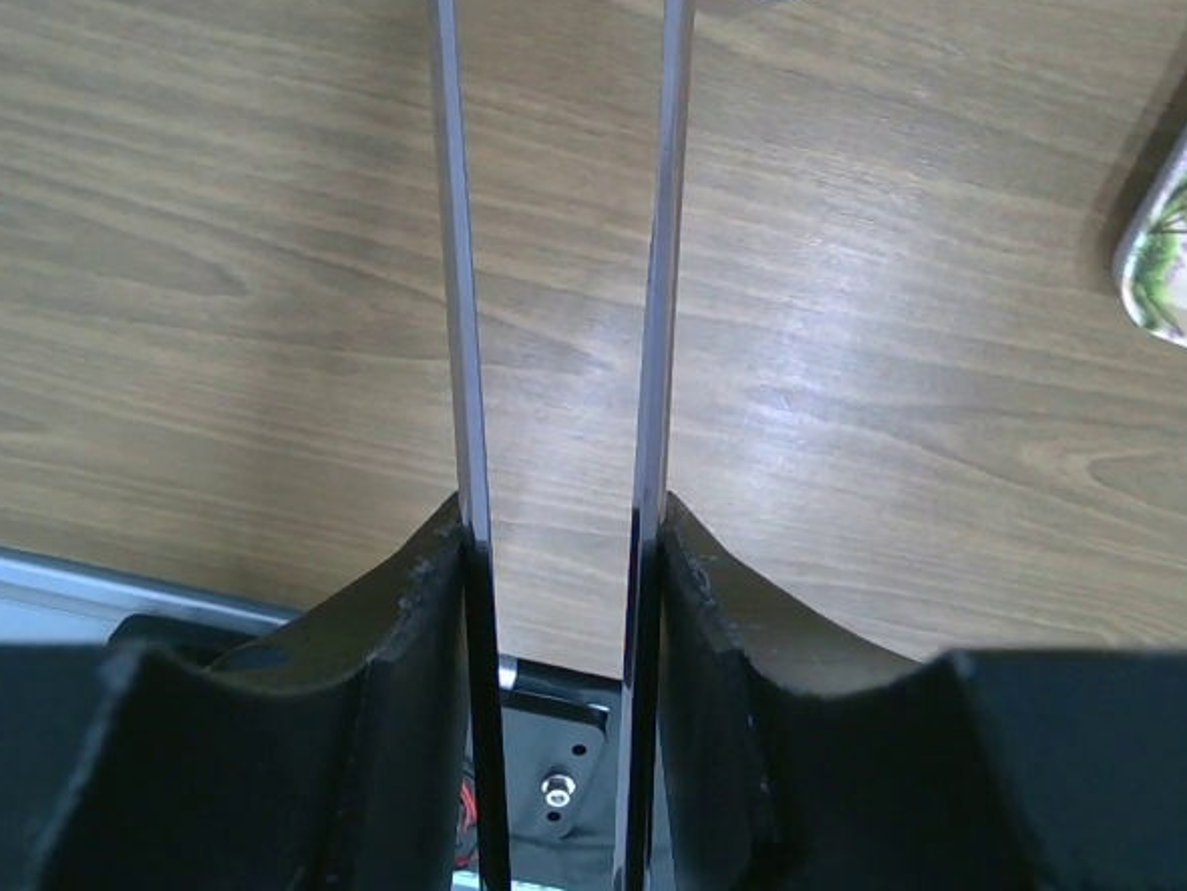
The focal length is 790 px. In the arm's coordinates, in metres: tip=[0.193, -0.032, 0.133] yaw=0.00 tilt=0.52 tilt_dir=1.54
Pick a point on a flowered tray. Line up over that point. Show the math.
Flowered tray: at (1163, 256)
Where the gripper would land: (562, 335)
Gap right in the picture ~ 0.199 m
Gap up in the picture ~ 0.025 m
Picture right, in the arm's axes = (cos(yaw), sin(yaw)) = (cos(0.00), sin(0.00)) = (1.000, 0.000)
Picture up, in the arm's axes = (-sin(yaw), cos(yaw)) = (0.000, 1.000)
Move = gap right * picture right + gap up * picture up = 0.199 * (1.000, 0.000) + 0.025 * (0.000, 1.000) = (0.199, 0.025) m
Goal = tip + move = (0.193, -0.032) + (0.199, 0.025) = (0.392, -0.007) m
Length of the move = sqrt(0.199**2 + 0.025**2) = 0.201 m
Lined up already (within 0.02 m)? 0.201 >= 0.02, so no
